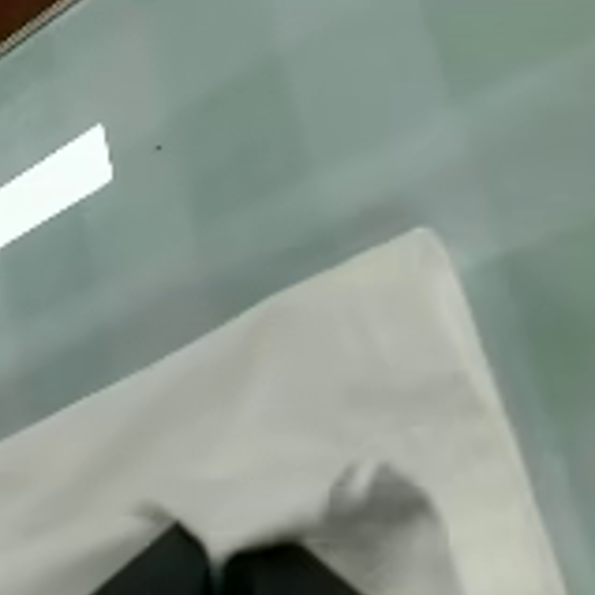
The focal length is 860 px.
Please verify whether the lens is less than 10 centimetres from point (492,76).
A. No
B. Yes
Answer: A.
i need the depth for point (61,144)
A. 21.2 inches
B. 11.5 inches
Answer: B.
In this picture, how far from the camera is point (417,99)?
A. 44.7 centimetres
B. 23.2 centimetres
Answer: B.
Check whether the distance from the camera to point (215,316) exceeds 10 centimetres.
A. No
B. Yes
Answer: B.
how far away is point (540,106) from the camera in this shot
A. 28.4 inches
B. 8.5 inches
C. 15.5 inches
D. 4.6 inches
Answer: B.
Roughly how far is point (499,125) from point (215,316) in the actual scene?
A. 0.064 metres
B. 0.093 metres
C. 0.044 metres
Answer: B.
